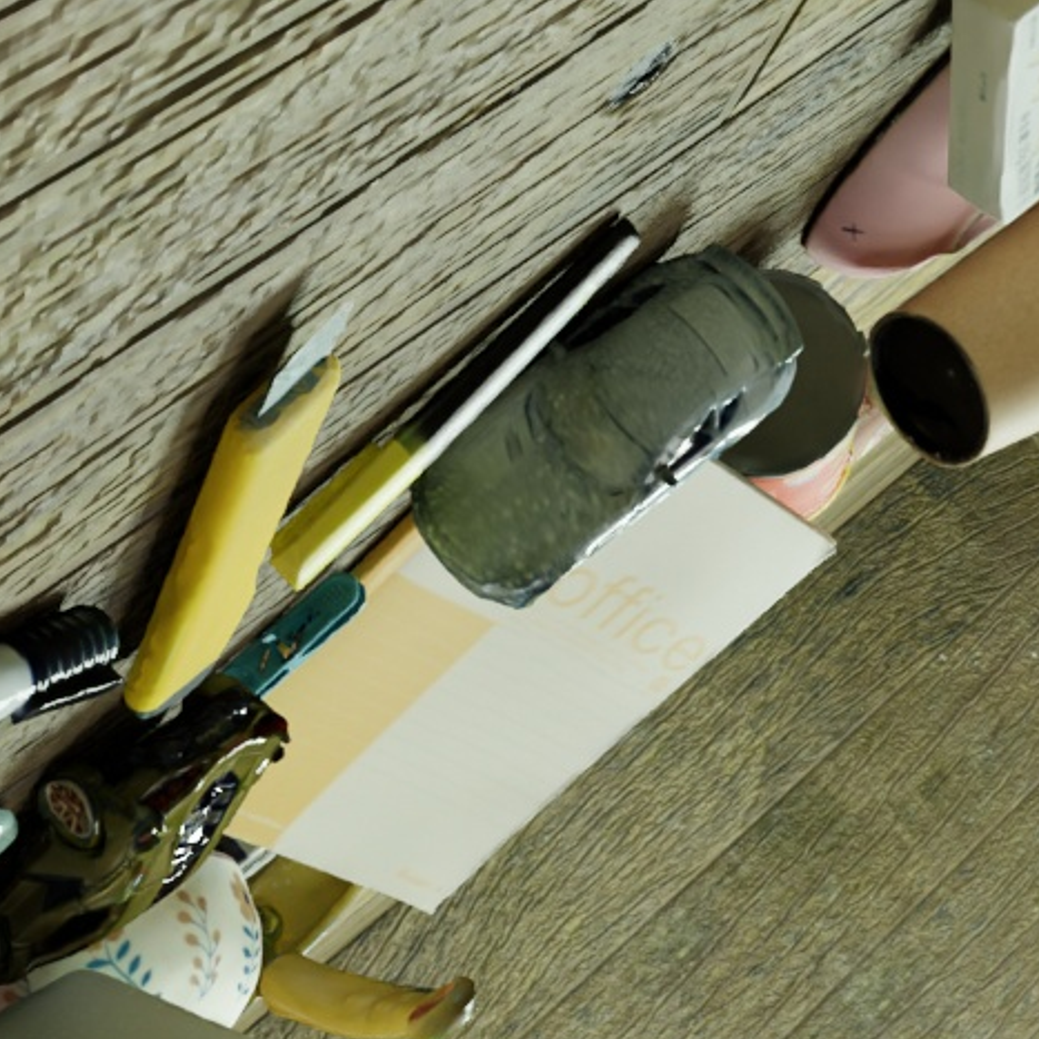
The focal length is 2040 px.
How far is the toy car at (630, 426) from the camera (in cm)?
56.9
